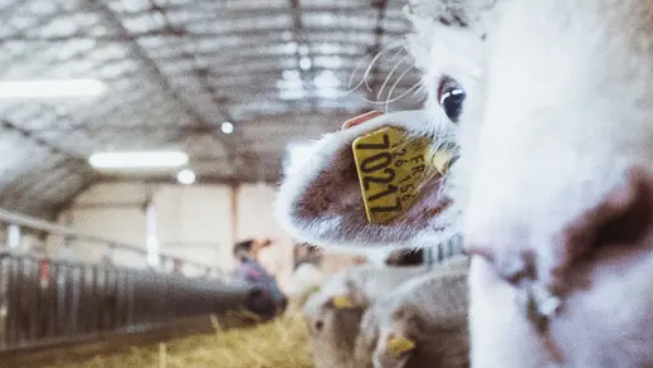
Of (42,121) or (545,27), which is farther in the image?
(42,121)

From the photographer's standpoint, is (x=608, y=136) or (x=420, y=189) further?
(x=420, y=189)

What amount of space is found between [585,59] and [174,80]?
826 inches

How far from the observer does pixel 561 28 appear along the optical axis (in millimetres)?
918

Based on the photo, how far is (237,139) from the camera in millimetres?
26745

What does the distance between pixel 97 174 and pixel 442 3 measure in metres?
27.7

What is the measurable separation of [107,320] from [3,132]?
1208cm

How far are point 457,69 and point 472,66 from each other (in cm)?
4

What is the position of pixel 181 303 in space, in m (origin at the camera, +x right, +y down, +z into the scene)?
(-2.26, 1.86, 14.48)

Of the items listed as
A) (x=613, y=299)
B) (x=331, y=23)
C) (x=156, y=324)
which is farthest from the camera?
(x=331, y=23)

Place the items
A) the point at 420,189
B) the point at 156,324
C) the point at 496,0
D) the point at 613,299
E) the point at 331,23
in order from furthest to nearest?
the point at 331,23 → the point at 156,324 → the point at 420,189 → the point at 496,0 → the point at 613,299

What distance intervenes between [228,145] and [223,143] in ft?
0.54

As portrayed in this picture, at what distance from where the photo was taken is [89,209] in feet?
93.6

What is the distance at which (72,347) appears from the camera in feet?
29.6

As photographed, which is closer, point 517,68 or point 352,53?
point 517,68

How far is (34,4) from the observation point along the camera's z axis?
15.3 meters

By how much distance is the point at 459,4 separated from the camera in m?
1.24

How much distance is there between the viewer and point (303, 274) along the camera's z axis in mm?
11943

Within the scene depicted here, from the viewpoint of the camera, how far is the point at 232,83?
2205 centimetres

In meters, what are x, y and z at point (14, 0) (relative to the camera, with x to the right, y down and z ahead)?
(-5.04, -2.96, 14.98)

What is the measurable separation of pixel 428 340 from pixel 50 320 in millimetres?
6239

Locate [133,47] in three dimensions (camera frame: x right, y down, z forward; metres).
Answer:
(-3.79, -2.69, 18.22)

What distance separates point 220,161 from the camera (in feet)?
90.8
